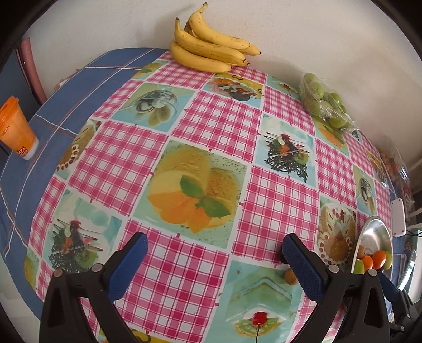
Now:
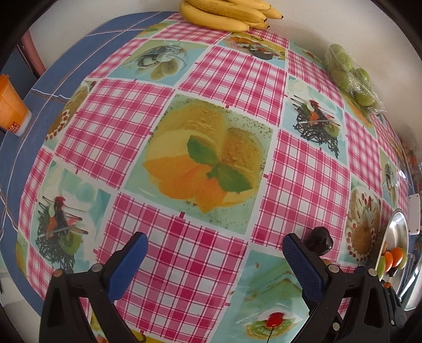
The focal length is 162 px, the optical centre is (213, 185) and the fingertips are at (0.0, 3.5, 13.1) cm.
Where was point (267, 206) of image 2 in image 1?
[243, 226]
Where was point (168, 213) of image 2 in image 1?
[168, 234]
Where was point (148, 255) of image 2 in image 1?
[153, 266]
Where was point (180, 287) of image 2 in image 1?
[178, 291]
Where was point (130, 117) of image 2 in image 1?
[134, 158]
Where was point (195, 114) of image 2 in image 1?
[185, 157]
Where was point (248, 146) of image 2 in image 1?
[226, 181]
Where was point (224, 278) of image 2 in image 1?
[212, 282]
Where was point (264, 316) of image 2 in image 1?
[249, 315]
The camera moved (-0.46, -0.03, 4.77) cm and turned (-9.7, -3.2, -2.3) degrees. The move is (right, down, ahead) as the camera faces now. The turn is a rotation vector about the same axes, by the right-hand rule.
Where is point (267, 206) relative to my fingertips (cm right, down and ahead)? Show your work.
Same point in image 1: (243, 226)
Lens distortion: small
Corrected for the turn = (243, 226) rotated by (9.7, 3.2, 2.3) degrees = (250, 199)
Parallax in x = 250 − 267 = -17 px
Pixels from centre = 250 − 213 = 37 px
Depth = (focal length × move right − pixels from centre × move ahead) ÷ parallax = (162 × (-0.46) − 37 × 4.77) ÷ (-17) = (-74.52 − 176.49) ÷ (-17) = -251.01 ÷ (-17) = 14.8 cm
Right of the camera ≈ 5.1 cm
Down from the camera ≈ 1.9 cm
Offset = (right, down, depth) − fingertips = (5.1, 1.9, 14.8) − (0.0, 3.5, 13.1) = (5.1, -1.6, 1.7) cm
Is that point where the fingertips would close? no
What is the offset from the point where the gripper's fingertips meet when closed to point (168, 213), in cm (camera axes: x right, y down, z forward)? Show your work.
Same point in image 1: (168, 234)
Lens distortion: too large to triangulate
Depth by eye ≈ 12.8 cm
Right of the camera = (x − centre x) × depth ÷ focal length = (168 − 213) × 12.8 ÷ 162 = -3.6 cm
Down from the camera = (y − centre y) × depth ÷ focal length = (213 − 185) × 12.8 ÷ 162 = 2.2 cm
Offset = (right, down, depth) − fingertips = (-3.6, 2.2, 12.8) − (0.0, 3.5, 13.1) = (-3.6, -1.3, -0.3) cm
Is that point where the fingertips would close? maybe
